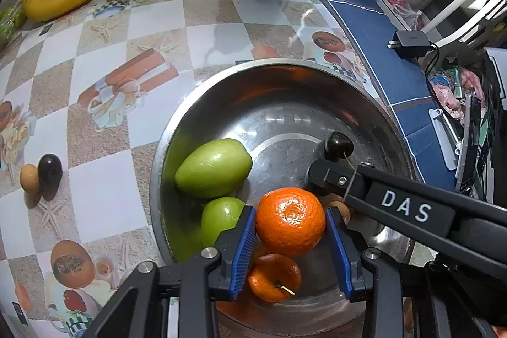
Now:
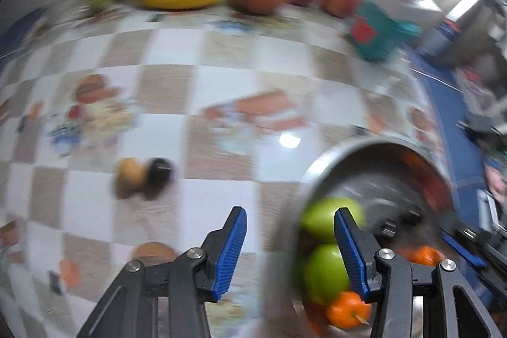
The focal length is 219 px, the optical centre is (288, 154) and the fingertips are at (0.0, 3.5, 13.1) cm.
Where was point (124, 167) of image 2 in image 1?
[21, 175]
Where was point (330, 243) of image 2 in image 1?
[220, 198]
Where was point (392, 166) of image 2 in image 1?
[294, 94]
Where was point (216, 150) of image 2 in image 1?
[92, 130]
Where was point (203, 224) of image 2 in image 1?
[92, 209]
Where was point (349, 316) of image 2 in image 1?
[272, 287]
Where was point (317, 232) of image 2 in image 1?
[194, 188]
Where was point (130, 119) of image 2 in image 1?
[27, 131]
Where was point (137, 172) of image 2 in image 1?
[32, 176]
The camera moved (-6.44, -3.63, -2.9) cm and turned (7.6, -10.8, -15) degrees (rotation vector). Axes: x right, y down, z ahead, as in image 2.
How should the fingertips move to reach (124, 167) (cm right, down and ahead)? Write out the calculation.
In image 1: (21, 175)
Lens distortion: too large to triangulate
Estimated depth ≈ 13.7 cm
Right of the camera ≈ -12.9 cm
Down from the camera ≈ 1.0 cm
Offset = (right, down, depth) - fingertips = (-12.9, 1.0, 13.7) - (0.0, 3.5, 13.1) = (-12.9, -2.5, 0.6) cm
Would closing now pinch that exact spot? no
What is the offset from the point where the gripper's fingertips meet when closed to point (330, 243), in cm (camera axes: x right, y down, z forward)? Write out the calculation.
In image 1: (220, 198)
Lens distortion: too large to triangulate
Estimated depth ≈ 16.5 cm
Right of the camera ≈ 3.5 cm
Down from the camera ≈ 7.3 cm
Offset = (right, down, depth) - fingertips = (3.5, 7.3, 16.5) - (0.0, 3.5, 13.1) = (3.5, 3.8, 3.4) cm
Would closing now pinch that exact spot? no
